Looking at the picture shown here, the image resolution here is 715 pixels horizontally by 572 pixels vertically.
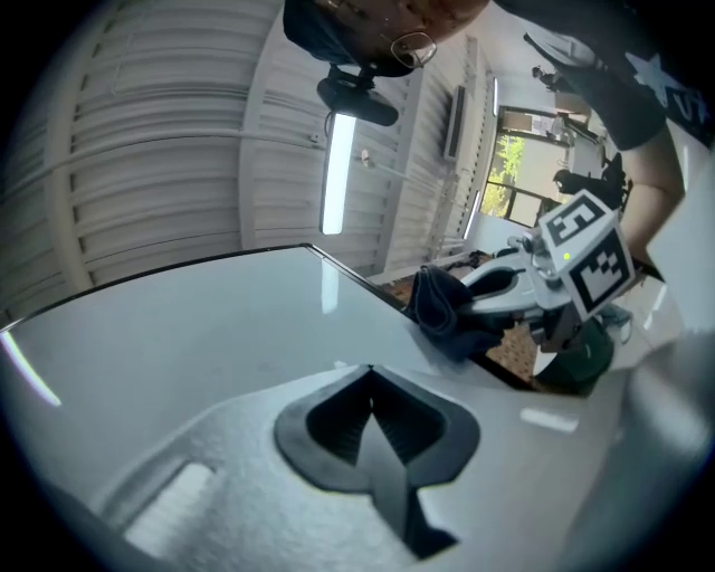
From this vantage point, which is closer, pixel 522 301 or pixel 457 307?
pixel 522 301

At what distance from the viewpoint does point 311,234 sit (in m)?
1.54

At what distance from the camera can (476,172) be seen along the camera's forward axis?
3.62 meters

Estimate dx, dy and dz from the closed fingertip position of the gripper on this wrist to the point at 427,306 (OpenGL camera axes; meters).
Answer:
(0.054, 0.032, -0.051)

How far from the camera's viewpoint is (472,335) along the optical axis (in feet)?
0.50

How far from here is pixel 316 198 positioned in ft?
4.60

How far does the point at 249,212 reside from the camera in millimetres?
947

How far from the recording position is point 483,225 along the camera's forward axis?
3940 millimetres

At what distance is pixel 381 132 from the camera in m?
1.48

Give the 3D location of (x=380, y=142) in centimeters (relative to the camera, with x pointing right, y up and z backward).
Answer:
(17.2, 158.7, -154.0)

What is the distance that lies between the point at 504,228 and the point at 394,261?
355.8 centimetres

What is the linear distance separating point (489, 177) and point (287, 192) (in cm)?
552.7

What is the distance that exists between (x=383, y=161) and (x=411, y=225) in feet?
3.78

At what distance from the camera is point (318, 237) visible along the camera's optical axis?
5.291ft

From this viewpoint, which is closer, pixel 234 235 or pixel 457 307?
pixel 457 307

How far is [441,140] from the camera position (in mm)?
2133

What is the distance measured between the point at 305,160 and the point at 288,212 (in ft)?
1.53

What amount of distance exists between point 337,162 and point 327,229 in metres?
0.48

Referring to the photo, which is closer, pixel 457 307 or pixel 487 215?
pixel 457 307

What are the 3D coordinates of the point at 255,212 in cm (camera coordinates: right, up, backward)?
(-84.7, 56.1, -111.3)

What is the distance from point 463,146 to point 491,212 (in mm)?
2768

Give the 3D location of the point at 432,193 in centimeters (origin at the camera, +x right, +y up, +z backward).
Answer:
(119.4, 160.6, -263.6)

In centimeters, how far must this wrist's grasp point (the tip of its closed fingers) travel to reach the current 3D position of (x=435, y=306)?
8.4

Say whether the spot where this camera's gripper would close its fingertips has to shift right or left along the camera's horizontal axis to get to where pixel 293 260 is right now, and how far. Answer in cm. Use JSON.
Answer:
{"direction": "left", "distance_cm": 14.0}

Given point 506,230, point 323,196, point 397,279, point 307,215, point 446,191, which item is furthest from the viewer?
point 506,230

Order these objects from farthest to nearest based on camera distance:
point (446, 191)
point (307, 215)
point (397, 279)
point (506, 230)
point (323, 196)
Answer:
point (506, 230) → point (446, 191) → point (397, 279) → point (307, 215) → point (323, 196)
